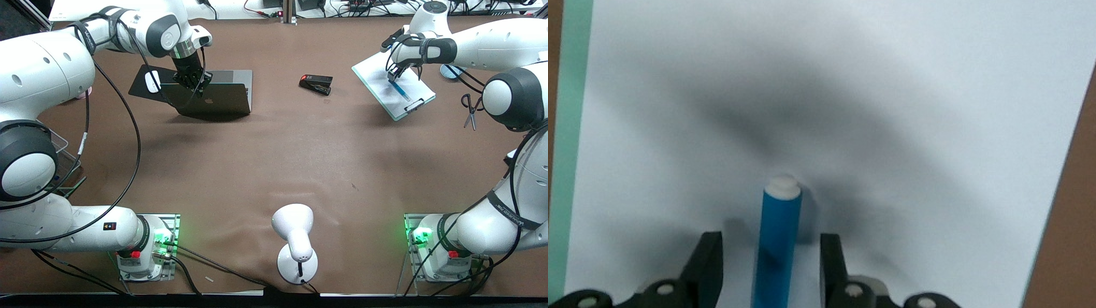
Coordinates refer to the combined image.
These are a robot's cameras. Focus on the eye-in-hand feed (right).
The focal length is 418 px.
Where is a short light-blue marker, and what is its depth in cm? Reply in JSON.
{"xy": [773, 273], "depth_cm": 17.7}
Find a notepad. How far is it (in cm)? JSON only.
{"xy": [885, 42], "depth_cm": 17.3}
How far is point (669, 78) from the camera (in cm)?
17.6
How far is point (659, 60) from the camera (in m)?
0.17
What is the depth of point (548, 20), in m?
0.17
